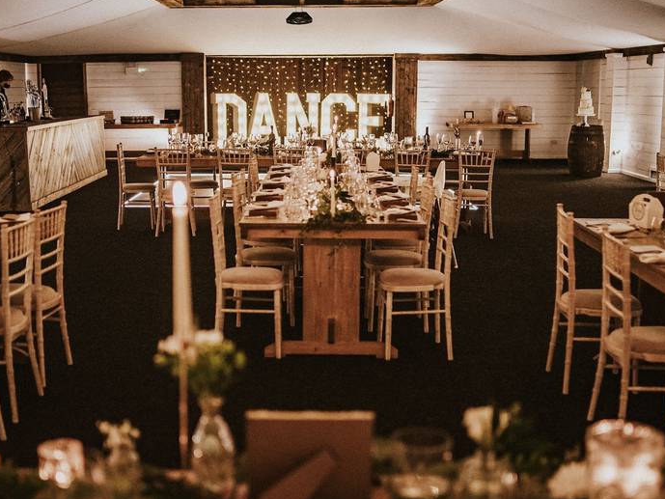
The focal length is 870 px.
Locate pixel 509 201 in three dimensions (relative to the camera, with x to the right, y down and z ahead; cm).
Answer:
(239, -66, 1194)

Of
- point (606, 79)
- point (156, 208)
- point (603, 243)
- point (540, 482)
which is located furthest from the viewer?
point (606, 79)

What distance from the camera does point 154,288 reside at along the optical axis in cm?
689

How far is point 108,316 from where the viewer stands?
607 centimetres

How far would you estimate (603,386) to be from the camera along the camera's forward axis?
4.81 metres

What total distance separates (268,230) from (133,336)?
1.21 m

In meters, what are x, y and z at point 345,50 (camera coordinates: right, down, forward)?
(0.24, -3.82, 16.77)

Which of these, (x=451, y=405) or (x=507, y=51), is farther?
(x=507, y=51)

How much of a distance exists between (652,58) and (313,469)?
14100mm

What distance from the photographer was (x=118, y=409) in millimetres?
4333

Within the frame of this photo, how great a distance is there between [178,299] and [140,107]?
16613mm

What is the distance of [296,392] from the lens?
15.2 feet

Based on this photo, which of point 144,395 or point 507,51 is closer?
point 144,395

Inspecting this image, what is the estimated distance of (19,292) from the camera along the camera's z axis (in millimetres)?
4629

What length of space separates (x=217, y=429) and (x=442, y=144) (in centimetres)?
922

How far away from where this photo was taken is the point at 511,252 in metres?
8.45

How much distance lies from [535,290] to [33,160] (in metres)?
6.58

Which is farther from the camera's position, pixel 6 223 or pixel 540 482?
pixel 6 223

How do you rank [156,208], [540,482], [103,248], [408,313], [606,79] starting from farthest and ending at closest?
[606,79] → [156,208] → [103,248] → [408,313] → [540,482]

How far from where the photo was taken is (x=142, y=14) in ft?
45.8

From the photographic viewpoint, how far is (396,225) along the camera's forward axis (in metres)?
5.09

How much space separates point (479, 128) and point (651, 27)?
209 inches

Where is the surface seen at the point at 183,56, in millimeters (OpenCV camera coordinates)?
(-2887, -3750, 16820)
